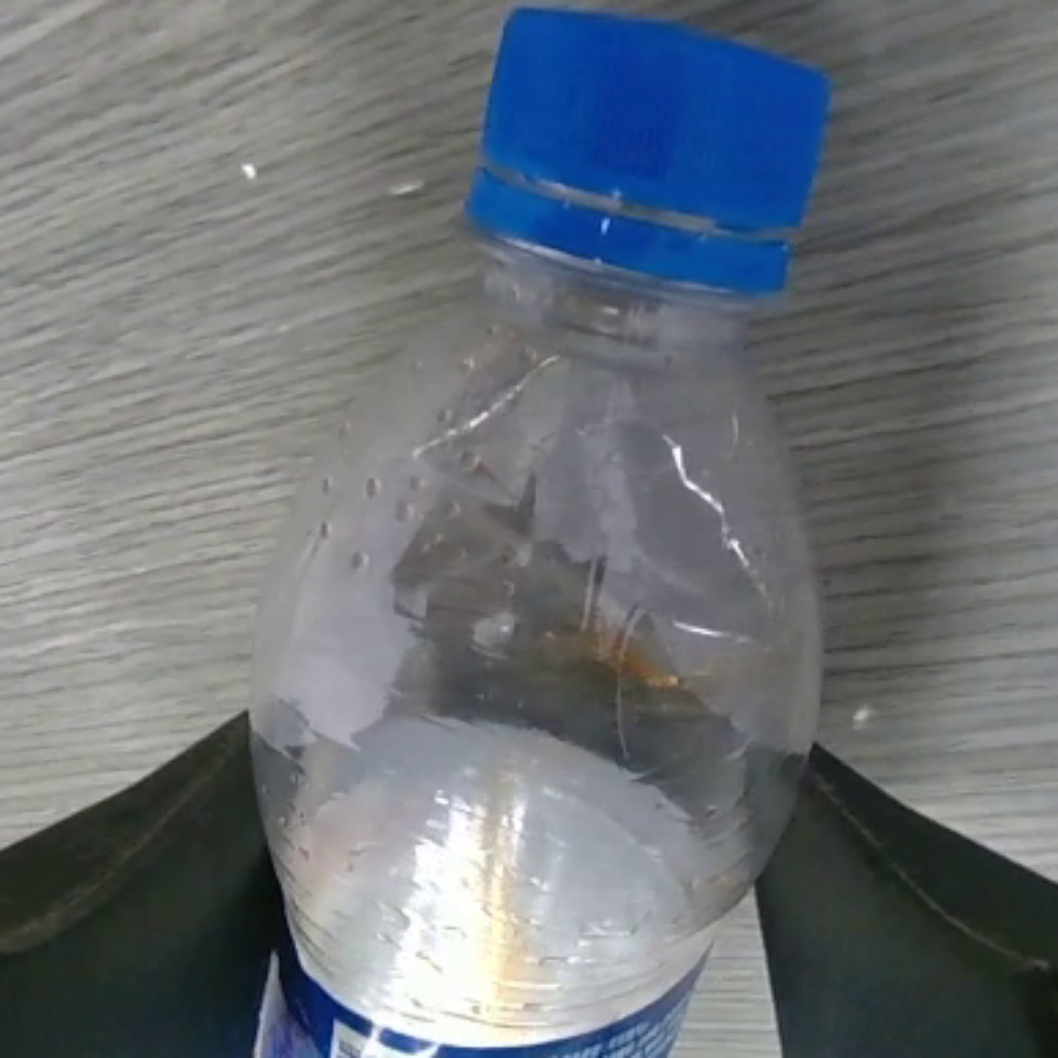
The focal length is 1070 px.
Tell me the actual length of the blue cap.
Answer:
3.0 cm
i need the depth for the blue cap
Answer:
9.0 cm
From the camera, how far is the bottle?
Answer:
10.4 cm
